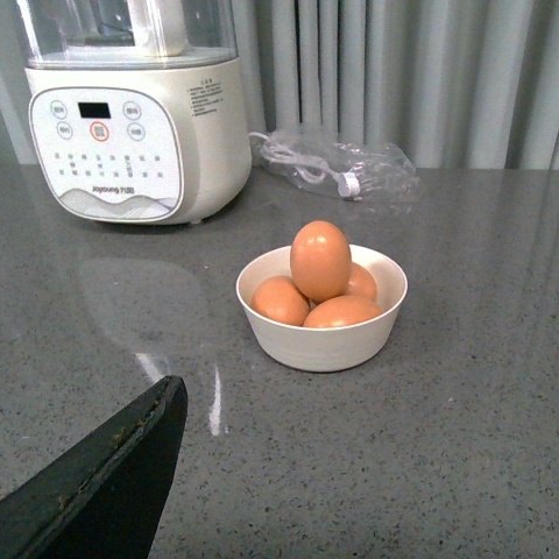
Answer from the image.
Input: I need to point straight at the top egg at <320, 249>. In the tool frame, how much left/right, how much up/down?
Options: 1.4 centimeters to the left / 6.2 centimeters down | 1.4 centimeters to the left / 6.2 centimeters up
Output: 1.4 centimeters to the left / 6.2 centimeters down
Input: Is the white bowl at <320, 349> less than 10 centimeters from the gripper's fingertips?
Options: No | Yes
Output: No
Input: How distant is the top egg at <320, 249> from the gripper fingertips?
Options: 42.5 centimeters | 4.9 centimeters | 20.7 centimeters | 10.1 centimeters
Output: 20.7 centimeters
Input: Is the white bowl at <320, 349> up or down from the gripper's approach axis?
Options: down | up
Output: down
